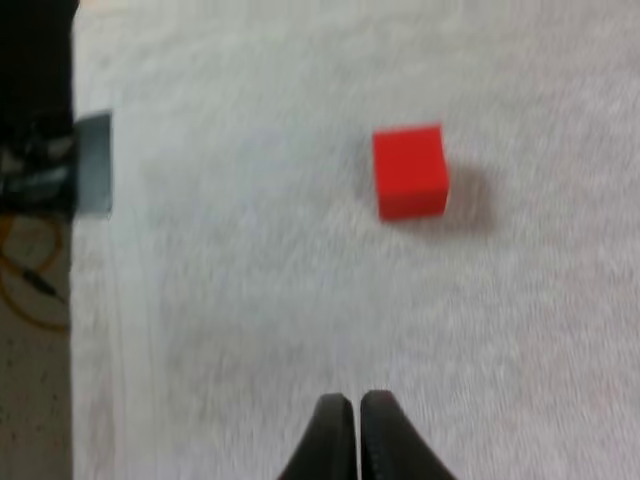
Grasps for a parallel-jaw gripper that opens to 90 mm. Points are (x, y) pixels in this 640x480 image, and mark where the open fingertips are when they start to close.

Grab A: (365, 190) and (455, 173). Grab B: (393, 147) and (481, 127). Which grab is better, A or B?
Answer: A

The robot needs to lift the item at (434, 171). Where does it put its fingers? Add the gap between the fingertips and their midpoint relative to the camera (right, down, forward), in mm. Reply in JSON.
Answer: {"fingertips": [[358, 189], [461, 175]], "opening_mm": 61, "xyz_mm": [46, -41, 363]}

